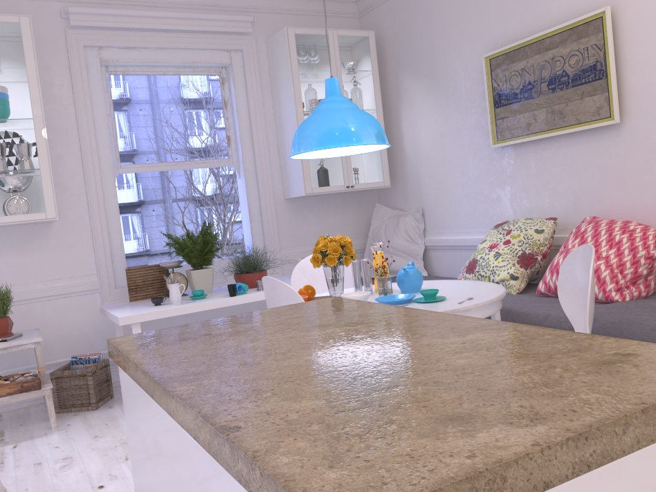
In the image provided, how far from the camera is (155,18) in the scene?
456cm

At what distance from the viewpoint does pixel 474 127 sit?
4.42 metres

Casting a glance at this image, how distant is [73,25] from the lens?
4.29m

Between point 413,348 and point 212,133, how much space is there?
4.23 meters

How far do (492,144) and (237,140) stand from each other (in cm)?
206

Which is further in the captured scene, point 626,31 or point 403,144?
point 403,144

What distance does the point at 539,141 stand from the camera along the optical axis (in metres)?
3.92

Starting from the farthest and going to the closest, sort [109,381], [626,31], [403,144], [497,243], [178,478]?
[403,144]
[109,381]
[497,243]
[626,31]
[178,478]

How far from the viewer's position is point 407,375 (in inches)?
36.1

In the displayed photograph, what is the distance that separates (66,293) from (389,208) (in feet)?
8.80

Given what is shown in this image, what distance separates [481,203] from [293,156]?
165 cm

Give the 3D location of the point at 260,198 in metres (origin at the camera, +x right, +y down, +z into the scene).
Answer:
(-0.56, -0.39, 5.06)

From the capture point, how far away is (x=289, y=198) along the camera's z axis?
16.8ft

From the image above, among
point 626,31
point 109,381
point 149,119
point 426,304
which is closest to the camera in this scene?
point 426,304

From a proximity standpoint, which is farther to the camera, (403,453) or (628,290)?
(628,290)

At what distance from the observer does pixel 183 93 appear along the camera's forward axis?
4.90 m

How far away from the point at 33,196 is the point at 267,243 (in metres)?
1.85

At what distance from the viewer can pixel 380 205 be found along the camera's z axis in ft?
17.5

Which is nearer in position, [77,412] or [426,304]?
[426,304]

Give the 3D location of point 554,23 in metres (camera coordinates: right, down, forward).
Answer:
(1.36, -1.34, 3.71)

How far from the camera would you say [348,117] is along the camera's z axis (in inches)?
125

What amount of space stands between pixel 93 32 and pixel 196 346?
3.85 metres

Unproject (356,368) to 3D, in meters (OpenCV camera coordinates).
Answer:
(0.05, 0.20, 0.99)
